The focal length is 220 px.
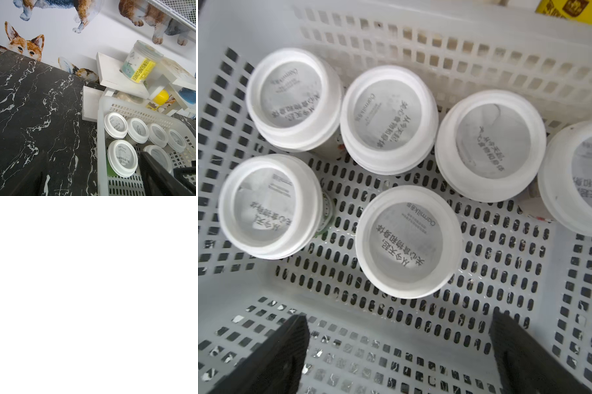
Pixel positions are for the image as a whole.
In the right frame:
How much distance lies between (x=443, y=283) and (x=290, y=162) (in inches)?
5.24

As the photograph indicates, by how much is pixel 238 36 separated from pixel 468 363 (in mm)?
321

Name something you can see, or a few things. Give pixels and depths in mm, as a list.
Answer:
- mid-frame yogurt cup (410,242): 150 mm

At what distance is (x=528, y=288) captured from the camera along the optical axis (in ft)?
0.67

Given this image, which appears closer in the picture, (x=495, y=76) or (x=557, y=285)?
(x=495, y=76)

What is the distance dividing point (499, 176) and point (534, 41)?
3.13 inches

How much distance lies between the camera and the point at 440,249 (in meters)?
0.15

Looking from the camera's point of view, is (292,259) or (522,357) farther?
(292,259)

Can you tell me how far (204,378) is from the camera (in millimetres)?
136

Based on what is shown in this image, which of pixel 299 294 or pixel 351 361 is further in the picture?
pixel 299 294

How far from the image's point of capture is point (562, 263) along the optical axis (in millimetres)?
196

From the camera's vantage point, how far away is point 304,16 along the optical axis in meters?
0.17

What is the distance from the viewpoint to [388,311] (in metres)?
0.22

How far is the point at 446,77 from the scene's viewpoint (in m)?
0.17

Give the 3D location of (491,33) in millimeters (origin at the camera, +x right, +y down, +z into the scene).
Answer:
(61, -97, 140)

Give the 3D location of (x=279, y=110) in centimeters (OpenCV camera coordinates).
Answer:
(-8.8, -6.1, 17.0)

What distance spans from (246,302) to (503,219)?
9.88 inches

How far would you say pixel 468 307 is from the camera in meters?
0.21
